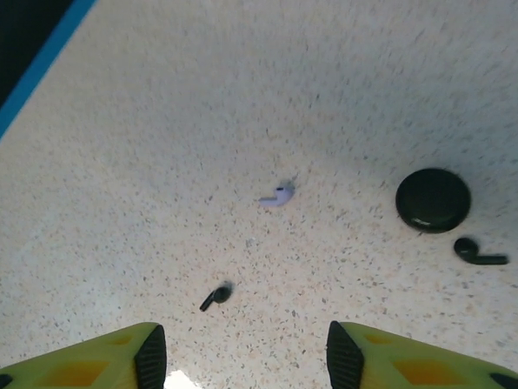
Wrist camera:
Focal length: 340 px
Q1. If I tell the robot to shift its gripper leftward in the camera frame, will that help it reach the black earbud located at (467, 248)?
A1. no

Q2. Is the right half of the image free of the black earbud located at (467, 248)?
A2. no

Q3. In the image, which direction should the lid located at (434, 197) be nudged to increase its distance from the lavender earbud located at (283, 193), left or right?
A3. right

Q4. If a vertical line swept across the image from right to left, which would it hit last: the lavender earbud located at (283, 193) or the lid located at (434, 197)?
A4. the lavender earbud

